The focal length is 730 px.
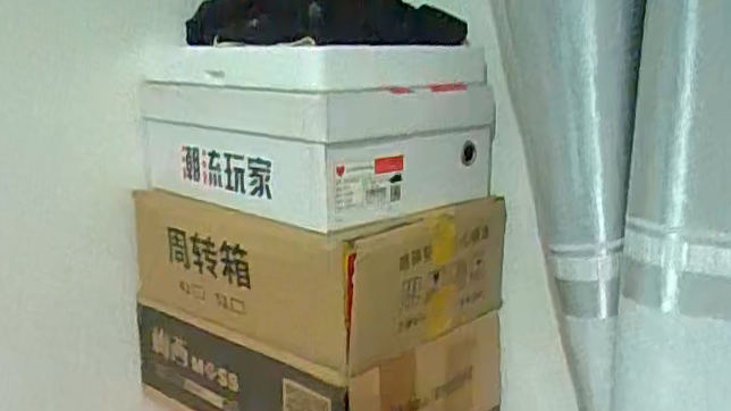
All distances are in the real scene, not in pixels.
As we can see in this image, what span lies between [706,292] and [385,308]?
0.263m

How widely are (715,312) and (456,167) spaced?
26.9 cm

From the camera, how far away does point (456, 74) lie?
70.5 cm

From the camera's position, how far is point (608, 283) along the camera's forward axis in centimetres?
62.1

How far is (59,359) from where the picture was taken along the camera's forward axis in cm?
87.2

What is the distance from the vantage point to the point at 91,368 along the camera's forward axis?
869 mm

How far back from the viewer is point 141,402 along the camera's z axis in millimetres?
879

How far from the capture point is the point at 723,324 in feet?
1.900

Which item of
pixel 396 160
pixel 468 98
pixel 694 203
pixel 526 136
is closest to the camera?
pixel 694 203

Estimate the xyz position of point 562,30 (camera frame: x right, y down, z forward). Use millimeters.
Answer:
(188, -167, 694)

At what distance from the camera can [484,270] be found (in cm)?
76.9

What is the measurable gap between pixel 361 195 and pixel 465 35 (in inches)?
7.20

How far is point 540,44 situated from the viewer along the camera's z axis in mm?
731

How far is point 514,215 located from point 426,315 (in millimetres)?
200

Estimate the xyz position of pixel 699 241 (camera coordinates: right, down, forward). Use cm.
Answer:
(26.6, 2.8, 57.8)

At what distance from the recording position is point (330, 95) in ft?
1.926

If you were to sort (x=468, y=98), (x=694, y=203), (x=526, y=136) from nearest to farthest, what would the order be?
(x=694, y=203), (x=468, y=98), (x=526, y=136)

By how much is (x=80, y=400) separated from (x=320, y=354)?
1.274 feet

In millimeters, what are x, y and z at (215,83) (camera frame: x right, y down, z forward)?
(-136, -110, 658)

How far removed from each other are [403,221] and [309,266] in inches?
3.84

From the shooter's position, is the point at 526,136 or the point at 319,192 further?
the point at 526,136

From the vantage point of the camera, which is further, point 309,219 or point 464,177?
point 464,177

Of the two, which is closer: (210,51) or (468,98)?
(210,51)
